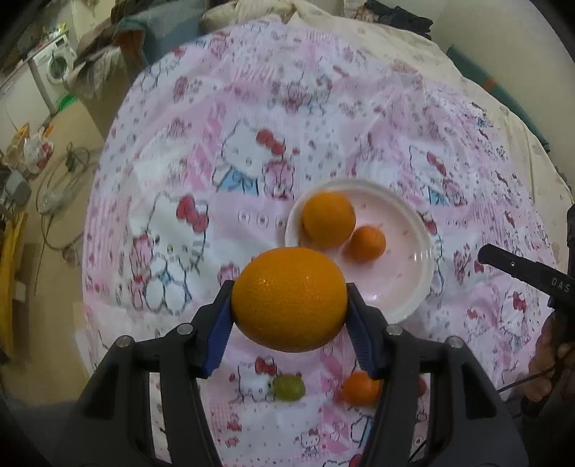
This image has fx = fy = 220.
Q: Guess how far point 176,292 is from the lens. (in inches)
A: 7.7 inches
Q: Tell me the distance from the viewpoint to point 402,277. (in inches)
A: 10.2 inches
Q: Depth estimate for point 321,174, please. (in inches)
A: 11.8 inches
